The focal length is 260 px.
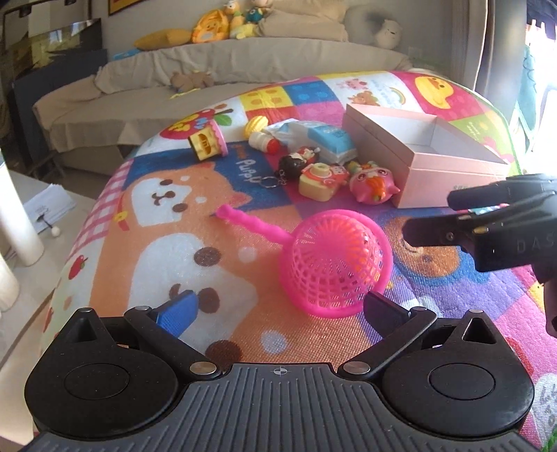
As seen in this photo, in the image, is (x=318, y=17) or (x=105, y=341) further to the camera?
(x=318, y=17)

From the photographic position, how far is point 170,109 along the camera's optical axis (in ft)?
3.109

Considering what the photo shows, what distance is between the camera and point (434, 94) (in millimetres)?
502

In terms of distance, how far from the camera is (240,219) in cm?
23.5

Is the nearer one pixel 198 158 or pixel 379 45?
pixel 198 158

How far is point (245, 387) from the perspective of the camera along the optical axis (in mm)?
54

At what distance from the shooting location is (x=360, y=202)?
0.276 metres

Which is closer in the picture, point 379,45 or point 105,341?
point 105,341

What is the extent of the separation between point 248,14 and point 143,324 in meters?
1.701

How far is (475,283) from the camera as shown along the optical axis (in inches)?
7.42

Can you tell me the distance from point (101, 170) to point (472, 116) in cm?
170.4

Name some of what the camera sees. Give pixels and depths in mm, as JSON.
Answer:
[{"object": "long handle", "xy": [334, 264], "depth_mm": 153}, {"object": "yellow-and-pink toy cup", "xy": [208, 140], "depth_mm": 323}, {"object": "colourful cartoon play mat", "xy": [167, 222], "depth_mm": 240}, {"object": "black-haired doll keychain", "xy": [296, 161], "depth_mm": 287}]

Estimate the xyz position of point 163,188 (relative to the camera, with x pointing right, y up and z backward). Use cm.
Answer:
(-13.9, 5.0, -28.9)

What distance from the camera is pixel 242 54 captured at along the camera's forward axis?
3.893ft

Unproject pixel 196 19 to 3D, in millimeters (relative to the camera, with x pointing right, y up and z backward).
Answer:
(-570, 1446, -1287)

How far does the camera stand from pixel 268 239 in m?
0.220

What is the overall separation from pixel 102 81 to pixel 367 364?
7.786 ft

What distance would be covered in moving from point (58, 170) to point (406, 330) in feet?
6.963
